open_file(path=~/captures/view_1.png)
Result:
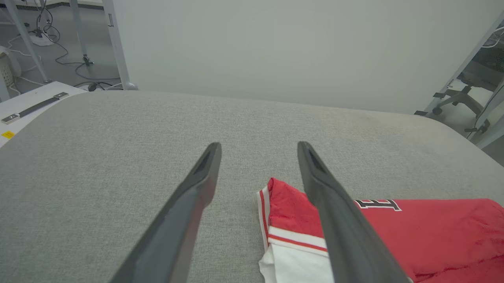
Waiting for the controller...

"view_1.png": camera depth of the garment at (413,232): 9 inches
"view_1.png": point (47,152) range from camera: 10 inches
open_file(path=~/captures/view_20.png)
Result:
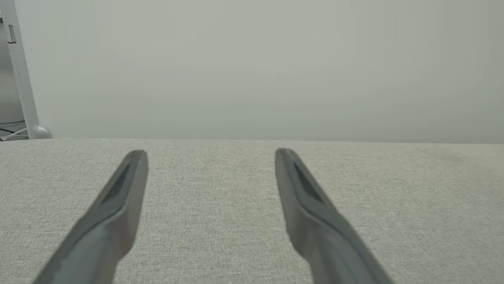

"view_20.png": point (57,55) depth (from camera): 20 inches
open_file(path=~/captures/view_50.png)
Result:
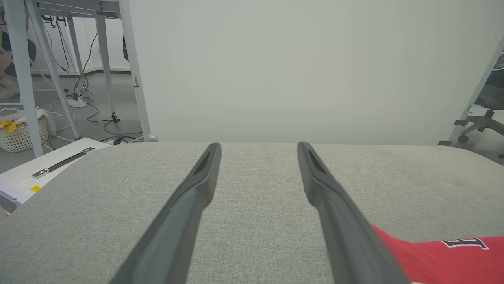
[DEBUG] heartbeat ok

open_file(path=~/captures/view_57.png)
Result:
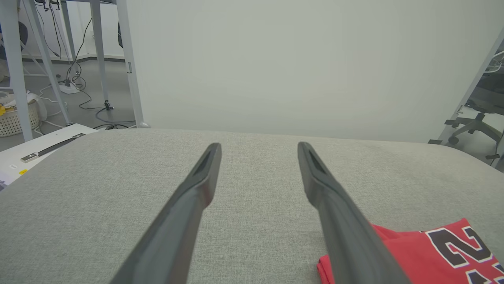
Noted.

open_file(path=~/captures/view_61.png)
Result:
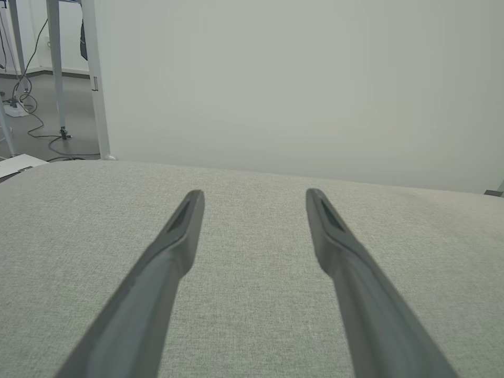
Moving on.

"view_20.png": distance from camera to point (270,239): 11 inches
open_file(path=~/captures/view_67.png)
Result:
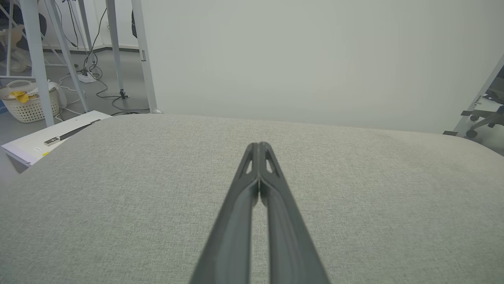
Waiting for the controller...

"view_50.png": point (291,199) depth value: 11 inches
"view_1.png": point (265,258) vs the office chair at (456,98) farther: the office chair at (456,98)
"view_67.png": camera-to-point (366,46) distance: 21 inches
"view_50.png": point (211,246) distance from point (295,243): 4 inches
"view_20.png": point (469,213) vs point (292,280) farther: point (469,213)
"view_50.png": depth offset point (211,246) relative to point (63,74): -64 inches
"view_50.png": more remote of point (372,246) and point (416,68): point (416,68)
